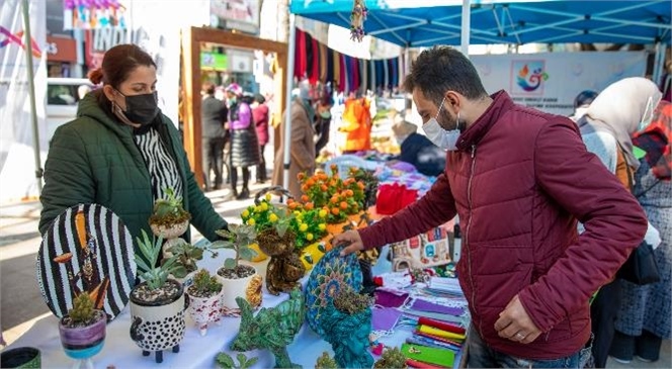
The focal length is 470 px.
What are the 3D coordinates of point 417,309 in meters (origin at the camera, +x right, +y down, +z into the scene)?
(0.36, 0.55, 2.06)

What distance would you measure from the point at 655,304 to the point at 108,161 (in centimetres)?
352

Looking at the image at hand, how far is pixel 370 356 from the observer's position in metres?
1.45

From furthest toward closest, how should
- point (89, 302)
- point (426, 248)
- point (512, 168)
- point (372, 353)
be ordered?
point (426, 248) > point (372, 353) > point (512, 168) > point (89, 302)

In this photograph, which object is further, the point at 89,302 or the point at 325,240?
the point at 325,240

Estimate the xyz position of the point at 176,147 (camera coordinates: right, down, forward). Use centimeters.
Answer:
(-68, -16, 200)

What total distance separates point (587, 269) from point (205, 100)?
22.9ft

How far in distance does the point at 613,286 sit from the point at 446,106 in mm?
2068

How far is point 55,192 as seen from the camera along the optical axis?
1.56m

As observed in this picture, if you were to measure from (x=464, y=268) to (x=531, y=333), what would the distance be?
13.8 inches

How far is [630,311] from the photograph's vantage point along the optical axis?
10.4 feet

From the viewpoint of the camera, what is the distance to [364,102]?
7.88 m

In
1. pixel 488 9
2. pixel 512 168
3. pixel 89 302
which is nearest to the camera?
pixel 89 302

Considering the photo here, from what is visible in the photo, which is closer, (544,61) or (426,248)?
(426,248)

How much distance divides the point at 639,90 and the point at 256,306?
2.51 m

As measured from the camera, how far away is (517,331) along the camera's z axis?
1.24 meters

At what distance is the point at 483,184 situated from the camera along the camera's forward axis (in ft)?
4.58

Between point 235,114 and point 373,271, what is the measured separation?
17.0 feet

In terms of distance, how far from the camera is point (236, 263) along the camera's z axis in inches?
56.3

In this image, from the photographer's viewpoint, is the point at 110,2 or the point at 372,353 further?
the point at 110,2

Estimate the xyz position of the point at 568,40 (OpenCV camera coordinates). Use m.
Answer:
(3.77, -2.33, 7.64)

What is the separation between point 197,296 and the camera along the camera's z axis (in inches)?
49.6

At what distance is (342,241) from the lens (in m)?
1.77
